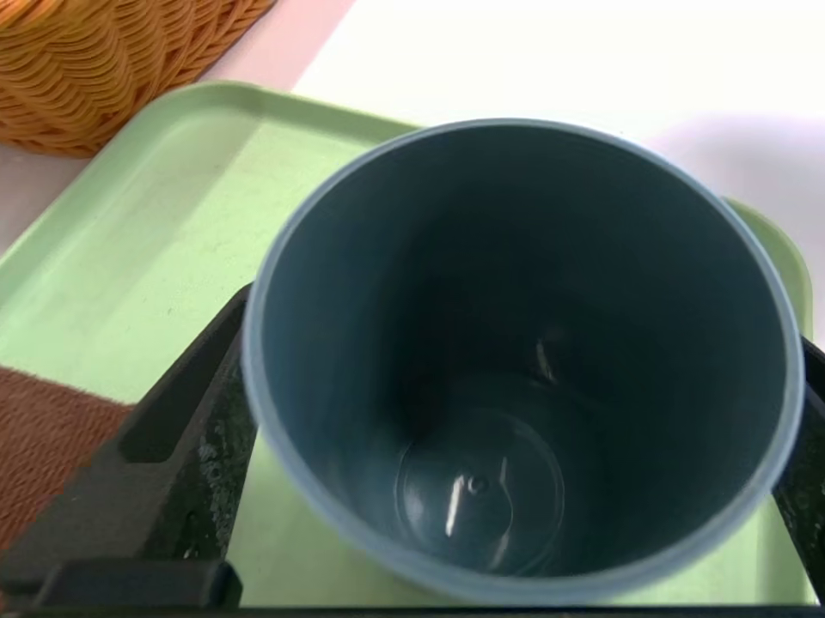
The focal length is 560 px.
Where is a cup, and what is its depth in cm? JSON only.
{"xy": [521, 361], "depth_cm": 14.3}
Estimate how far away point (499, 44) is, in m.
0.280
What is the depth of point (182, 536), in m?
0.071
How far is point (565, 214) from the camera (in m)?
0.099
